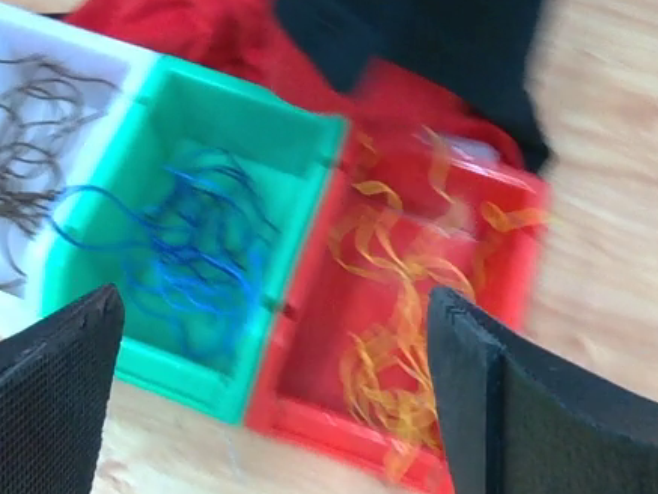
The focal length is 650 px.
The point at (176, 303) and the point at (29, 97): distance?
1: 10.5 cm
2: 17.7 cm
2: 17.7 cm
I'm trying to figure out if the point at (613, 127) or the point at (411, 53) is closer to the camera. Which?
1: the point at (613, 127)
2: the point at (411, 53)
2: the point at (411, 53)
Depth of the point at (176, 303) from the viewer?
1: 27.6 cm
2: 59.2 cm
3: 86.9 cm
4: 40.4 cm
4: 40.4 cm
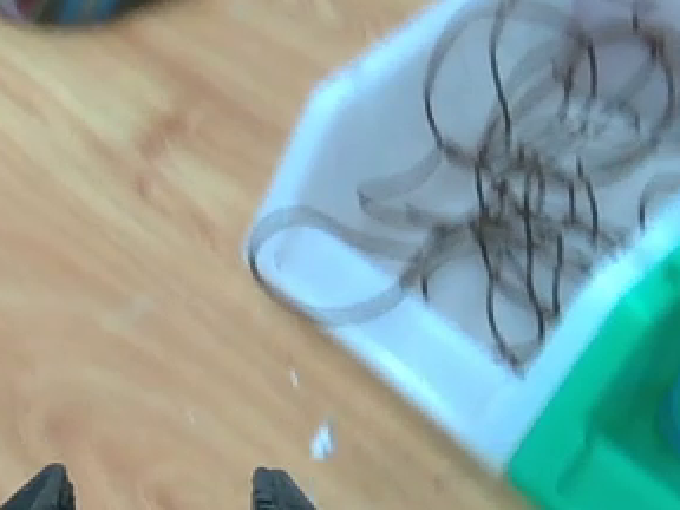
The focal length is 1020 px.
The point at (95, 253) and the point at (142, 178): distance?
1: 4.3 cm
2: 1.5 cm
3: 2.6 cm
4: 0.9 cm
1: 4.3 cm
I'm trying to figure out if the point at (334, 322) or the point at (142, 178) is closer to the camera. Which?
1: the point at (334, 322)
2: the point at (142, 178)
1: the point at (334, 322)
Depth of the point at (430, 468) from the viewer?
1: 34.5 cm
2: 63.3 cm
1: 34.5 cm
